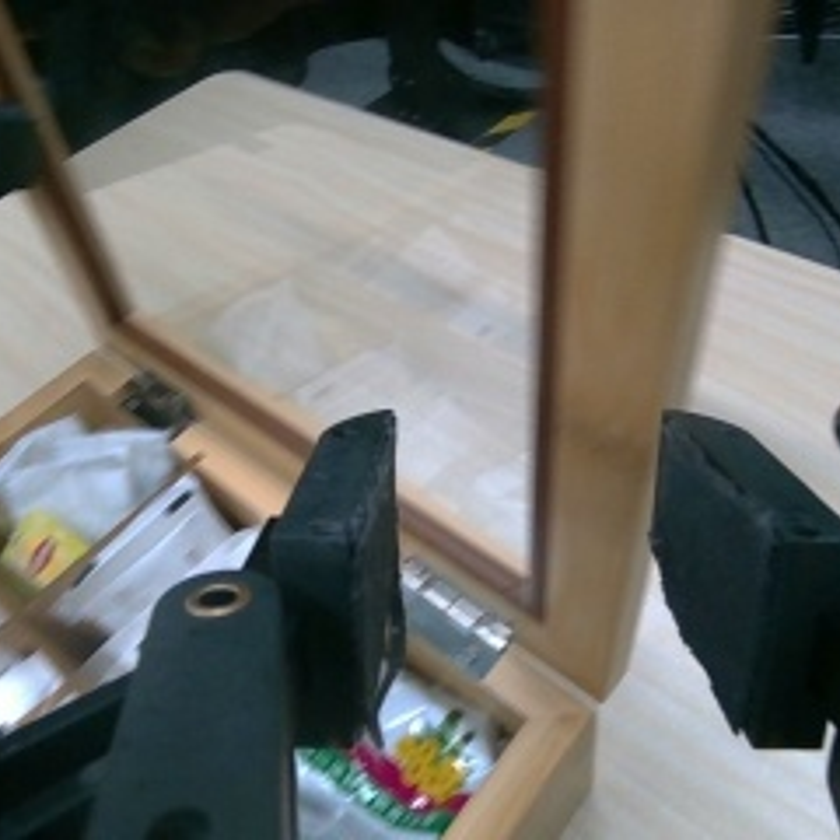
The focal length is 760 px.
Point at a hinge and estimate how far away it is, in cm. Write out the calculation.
Position in the image: (463, 631)
Opposite edges: (428, 640), (462, 595)
Apparent size = √((462 - 428)² + (640 - 595)²) = 56 px
Real size ≈ 1.5 cm
Depth = focal length × real size / apparent size = 760 × 1.5 / 56 = 20.4 cm
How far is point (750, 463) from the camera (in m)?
0.084
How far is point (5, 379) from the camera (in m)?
0.400
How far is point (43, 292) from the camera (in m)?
0.445
